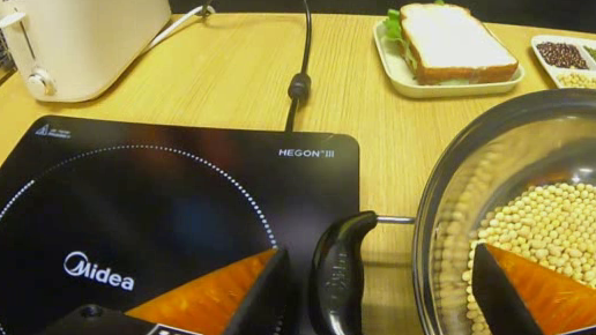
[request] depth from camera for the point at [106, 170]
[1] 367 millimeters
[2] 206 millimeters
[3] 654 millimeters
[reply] 2
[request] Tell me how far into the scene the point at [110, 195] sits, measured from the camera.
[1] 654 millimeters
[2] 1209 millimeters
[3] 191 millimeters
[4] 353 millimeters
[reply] 3
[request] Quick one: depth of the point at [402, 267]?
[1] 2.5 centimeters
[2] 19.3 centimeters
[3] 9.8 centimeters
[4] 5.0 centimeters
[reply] 2
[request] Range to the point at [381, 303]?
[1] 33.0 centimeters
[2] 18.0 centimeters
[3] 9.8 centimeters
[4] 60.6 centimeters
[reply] 2
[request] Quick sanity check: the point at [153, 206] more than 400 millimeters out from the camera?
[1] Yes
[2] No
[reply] 2
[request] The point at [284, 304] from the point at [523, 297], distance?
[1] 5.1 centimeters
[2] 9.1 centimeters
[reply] 2
